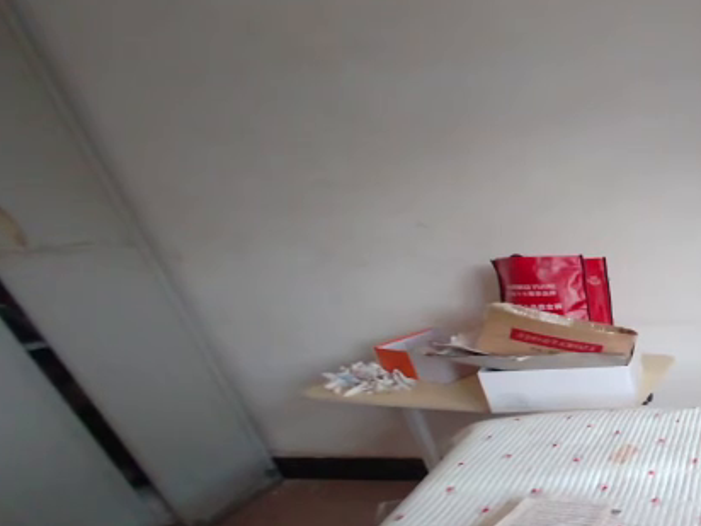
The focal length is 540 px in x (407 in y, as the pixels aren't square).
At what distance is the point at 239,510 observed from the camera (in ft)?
6.602

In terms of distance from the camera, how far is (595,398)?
3.034 feet

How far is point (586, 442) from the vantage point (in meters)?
0.648

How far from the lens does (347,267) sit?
1756mm

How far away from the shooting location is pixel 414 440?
155.5 cm

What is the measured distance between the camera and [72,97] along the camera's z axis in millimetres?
1917

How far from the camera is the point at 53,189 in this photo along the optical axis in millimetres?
1846

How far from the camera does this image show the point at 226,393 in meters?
2.062

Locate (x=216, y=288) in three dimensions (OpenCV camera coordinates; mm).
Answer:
(-342, 110, 2003)

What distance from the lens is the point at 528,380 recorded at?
0.973 m
